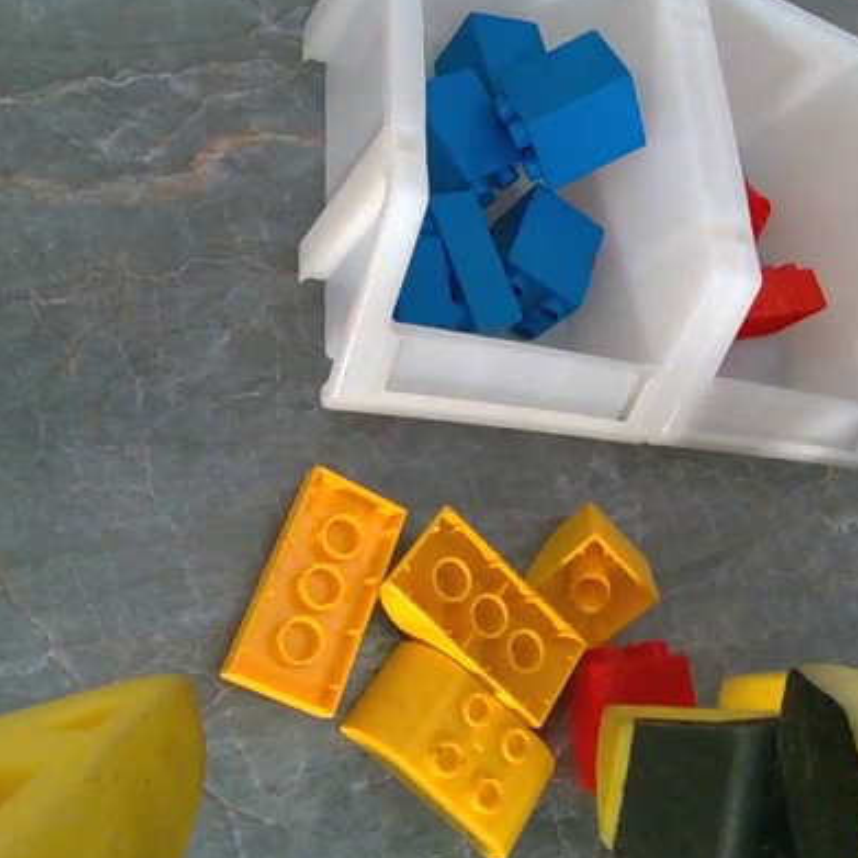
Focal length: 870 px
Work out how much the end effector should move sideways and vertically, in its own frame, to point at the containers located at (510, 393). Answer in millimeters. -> 7 millimeters right, then 45 millimeters down
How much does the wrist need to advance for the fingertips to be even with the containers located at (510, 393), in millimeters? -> 173 millimeters
